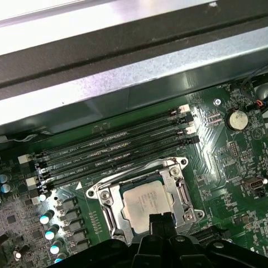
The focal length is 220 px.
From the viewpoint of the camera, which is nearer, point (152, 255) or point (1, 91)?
point (1, 91)

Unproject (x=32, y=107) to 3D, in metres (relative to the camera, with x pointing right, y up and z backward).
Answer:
(-0.029, 0.007, -0.065)

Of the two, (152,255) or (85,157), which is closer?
(152,255)

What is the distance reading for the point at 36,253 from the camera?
8.18 inches

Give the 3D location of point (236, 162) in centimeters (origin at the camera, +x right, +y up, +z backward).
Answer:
(10.5, -3.0, -22.1)

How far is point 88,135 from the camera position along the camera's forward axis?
0.211 metres

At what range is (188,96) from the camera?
21.8 cm

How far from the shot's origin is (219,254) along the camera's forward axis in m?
0.097

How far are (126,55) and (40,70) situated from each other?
25 mm

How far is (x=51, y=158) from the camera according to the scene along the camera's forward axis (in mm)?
208

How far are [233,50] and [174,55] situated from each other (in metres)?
0.019

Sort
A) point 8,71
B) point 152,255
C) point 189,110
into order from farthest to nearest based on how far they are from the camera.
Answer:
point 189,110 > point 152,255 > point 8,71

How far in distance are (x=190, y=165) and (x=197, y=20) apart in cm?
16.9

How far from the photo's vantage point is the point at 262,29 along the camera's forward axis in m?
0.069

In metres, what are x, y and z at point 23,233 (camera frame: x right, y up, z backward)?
(-0.101, -0.091, -0.208)

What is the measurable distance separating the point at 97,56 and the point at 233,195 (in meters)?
0.209

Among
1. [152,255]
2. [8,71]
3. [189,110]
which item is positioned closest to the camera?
[8,71]

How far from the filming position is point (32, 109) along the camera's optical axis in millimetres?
65

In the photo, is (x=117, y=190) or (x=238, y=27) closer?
(x=238, y=27)

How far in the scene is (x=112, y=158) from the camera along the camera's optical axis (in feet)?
0.696

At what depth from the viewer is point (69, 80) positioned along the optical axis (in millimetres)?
66

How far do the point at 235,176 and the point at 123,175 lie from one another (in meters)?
0.115

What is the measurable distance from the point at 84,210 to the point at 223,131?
0.517ft
